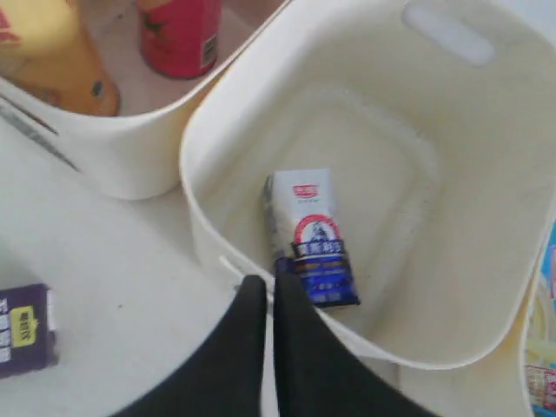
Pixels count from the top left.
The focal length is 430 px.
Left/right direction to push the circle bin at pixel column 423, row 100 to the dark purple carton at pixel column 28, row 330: left.
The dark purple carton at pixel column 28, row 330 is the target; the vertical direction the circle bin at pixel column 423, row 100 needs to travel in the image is down.
